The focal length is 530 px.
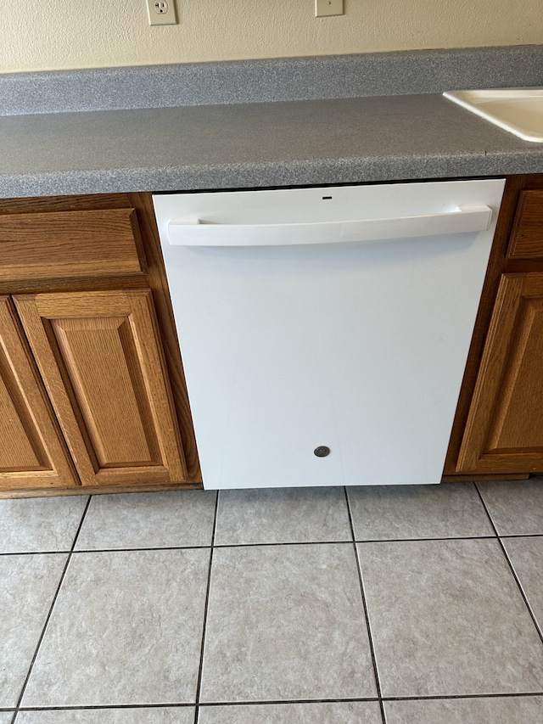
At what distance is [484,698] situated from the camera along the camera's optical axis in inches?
41.8

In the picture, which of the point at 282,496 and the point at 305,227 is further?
the point at 282,496

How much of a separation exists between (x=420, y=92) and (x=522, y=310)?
0.67 metres

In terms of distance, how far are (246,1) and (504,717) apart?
1.70 m

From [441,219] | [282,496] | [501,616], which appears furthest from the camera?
[282,496]

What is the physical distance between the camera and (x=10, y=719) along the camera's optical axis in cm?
107

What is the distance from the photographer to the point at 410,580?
127cm

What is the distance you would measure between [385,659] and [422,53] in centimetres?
144

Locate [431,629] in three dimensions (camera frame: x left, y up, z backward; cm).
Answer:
(-35, -59, -117)

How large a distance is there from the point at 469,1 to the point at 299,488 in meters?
1.35

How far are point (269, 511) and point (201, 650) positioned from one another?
40 centimetres

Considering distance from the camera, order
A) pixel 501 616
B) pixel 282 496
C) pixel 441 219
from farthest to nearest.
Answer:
pixel 282 496, pixel 501 616, pixel 441 219

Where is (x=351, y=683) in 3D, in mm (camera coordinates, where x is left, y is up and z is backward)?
(-164, -657, -1091)

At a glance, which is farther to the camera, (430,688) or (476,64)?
(476,64)

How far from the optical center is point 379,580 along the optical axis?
127 cm

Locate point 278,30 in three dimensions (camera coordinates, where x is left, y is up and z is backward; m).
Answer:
(-0.02, 0.85, -1.37)

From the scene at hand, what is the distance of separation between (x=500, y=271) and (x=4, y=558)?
1.37 m

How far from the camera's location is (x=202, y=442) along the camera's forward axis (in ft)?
4.25

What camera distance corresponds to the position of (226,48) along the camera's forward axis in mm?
1387

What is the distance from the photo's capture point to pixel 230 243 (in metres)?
0.97

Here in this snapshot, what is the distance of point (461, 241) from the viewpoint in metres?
1.00

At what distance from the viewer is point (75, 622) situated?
1.22 meters

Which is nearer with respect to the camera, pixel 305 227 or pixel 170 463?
pixel 305 227
